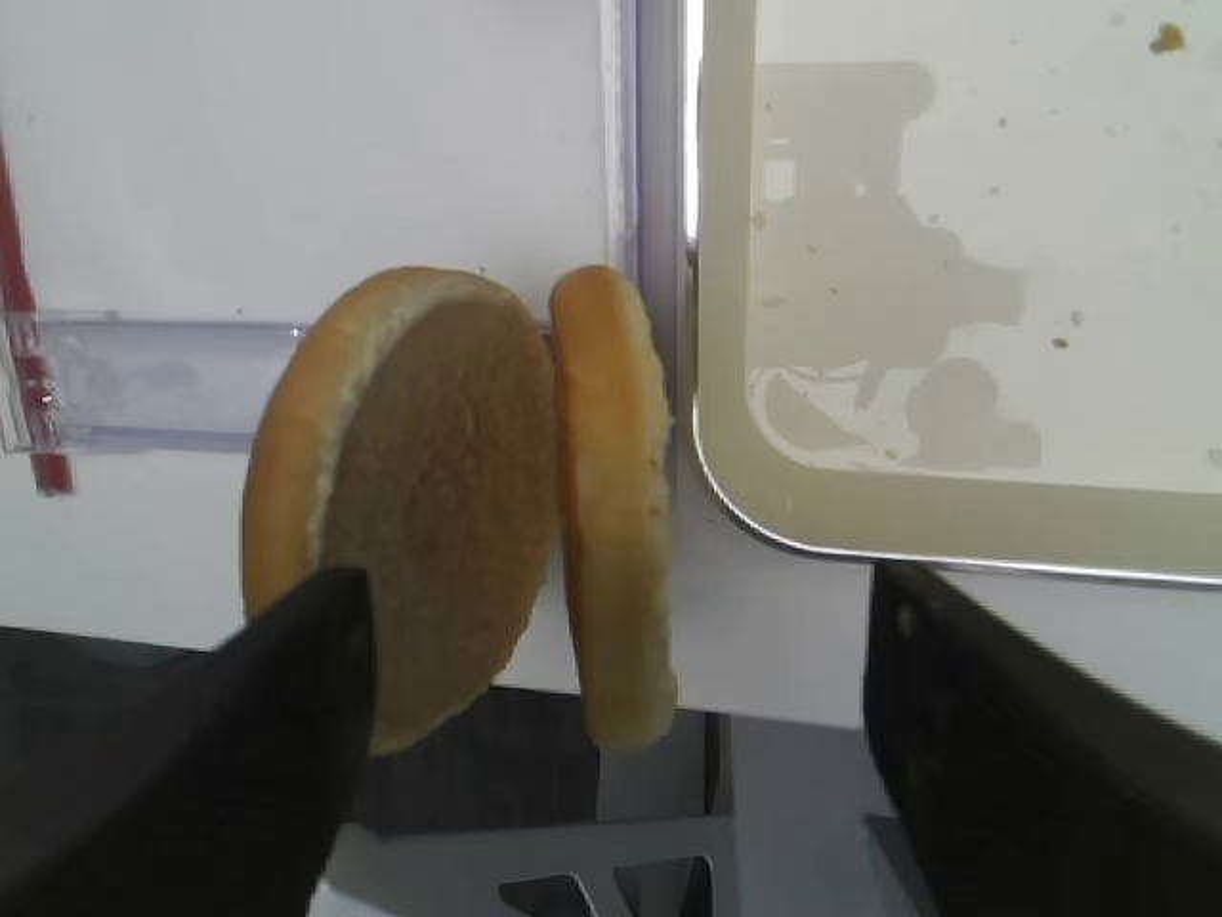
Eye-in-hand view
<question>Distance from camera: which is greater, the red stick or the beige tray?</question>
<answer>The red stick</answer>
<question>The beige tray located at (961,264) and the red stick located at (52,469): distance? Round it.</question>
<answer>10 in</answer>
